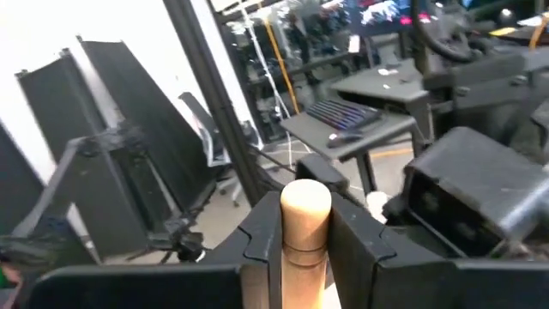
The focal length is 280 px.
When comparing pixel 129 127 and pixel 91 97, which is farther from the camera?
pixel 91 97

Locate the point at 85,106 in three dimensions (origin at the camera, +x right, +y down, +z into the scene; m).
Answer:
(-1.608, -0.398, 2.264)

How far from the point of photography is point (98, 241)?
2.555 metres

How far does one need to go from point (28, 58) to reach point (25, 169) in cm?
107.4

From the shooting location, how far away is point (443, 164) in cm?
13.5

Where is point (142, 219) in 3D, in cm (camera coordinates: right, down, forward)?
(-130.4, 60.6, 261.4)

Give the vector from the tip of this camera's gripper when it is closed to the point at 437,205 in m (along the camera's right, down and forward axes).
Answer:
(0.069, 0.007, 0.030)

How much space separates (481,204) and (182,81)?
12.026 feet

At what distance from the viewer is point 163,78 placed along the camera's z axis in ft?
10.470

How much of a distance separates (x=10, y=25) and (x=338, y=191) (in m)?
3.047

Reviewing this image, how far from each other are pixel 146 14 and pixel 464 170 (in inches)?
146.05

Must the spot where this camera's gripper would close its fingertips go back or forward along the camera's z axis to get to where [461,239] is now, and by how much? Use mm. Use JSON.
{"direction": "forward", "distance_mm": 26}

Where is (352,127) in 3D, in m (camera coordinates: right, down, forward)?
(0.262, -0.102, 1.020)

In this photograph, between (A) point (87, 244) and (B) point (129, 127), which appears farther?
(A) point (87, 244)

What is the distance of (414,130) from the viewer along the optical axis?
1.006 m

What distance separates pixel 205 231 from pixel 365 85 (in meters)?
1.966

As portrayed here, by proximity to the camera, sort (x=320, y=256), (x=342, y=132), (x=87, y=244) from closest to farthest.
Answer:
(x=320, y=256) → (x=342, y=132) → (x=87, y=244)

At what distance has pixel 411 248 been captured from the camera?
0.206 feet

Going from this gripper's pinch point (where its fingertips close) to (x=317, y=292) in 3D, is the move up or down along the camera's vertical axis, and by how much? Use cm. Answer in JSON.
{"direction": "down", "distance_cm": 3.4}

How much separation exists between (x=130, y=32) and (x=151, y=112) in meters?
0.941

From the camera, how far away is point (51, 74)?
2219 mm

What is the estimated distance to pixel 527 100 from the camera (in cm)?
16.4

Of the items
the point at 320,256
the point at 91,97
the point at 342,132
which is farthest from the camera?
the point at 91,97

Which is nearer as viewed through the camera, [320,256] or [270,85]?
[320,256]

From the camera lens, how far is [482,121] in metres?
0.173

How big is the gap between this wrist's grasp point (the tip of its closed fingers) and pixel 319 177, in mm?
67

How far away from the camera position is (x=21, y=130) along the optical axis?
7.129 feet
